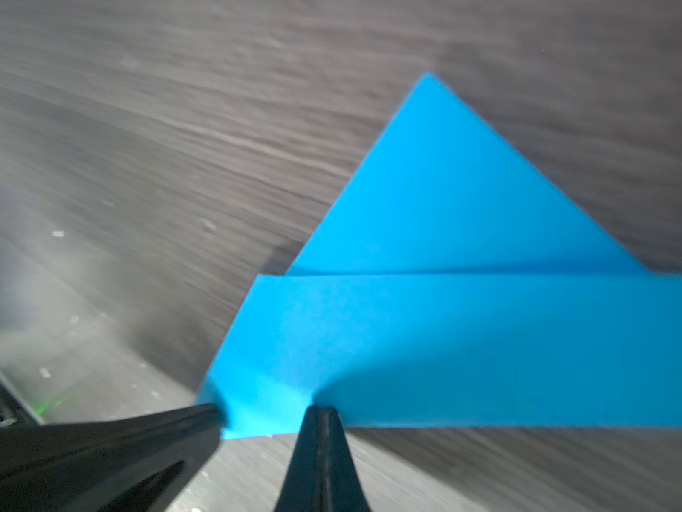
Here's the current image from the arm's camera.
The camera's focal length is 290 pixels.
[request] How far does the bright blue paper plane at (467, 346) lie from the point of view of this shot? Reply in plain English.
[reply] The depth of the bright blue paper plane at (467, 346) is 6.6 centimeters.
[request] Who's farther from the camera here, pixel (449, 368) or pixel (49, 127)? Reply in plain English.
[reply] When pixel (449, 368) and pixel (49, 127) are compared by camera distance, the farther is pixel (49, 127).
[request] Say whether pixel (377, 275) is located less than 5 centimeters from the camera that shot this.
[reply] No
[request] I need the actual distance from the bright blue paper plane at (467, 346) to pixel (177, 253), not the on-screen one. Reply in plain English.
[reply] The distance separating the bright blue paper plane at (467, 346) and pixel (177, 253) is roughly 10.3 centimeters.
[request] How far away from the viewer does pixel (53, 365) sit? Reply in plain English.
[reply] From the lens, pixel (53, 365) is about 22.3 centimeters away.
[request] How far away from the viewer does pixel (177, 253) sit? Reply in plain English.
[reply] The camera depth at pixel (177, 253) is 10.8 centimeters.
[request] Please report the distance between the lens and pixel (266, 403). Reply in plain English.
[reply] Looking through the camera, pixel (266, 403) is about 10.2 centimeters away.
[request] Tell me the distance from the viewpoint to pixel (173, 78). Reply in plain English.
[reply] Pixel (173, 78) has a depth from the camera of 8.4 centimeters.
